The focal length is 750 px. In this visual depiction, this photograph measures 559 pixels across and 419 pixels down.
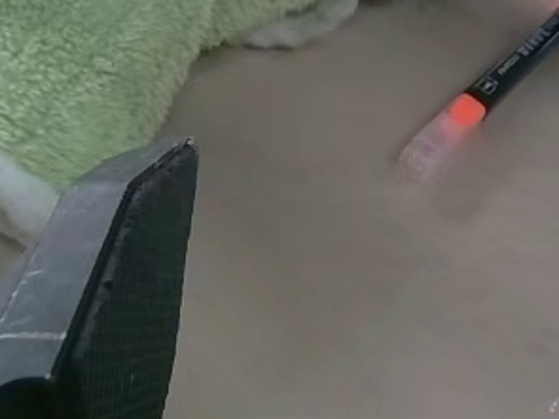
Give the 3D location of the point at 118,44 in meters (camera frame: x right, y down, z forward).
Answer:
(-0.037, -0.039, 0.174)

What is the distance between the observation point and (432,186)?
0.204 meters

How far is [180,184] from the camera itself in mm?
97

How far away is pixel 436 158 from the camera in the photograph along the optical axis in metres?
0.207

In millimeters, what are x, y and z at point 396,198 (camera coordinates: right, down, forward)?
(31, -3, 199)

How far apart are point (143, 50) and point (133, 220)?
0.109 metres

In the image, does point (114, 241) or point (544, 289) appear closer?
point (114, 241)

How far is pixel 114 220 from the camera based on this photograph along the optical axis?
7.4 centimetres

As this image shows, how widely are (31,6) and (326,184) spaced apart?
84mm

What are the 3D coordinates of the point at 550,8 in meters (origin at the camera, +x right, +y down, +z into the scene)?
(0.100, -0.074, 0.264)

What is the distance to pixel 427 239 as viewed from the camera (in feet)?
0.631

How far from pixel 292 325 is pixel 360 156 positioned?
0.057 metres

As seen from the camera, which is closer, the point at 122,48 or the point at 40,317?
the point at 40,317

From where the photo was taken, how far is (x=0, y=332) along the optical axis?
64 millimetres

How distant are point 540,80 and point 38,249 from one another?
0.204 m

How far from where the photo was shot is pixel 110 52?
0.173 metres

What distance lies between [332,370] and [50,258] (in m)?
0.103

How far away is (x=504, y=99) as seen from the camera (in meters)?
0.230

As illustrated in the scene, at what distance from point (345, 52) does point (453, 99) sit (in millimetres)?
36

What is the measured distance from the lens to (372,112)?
0.214m
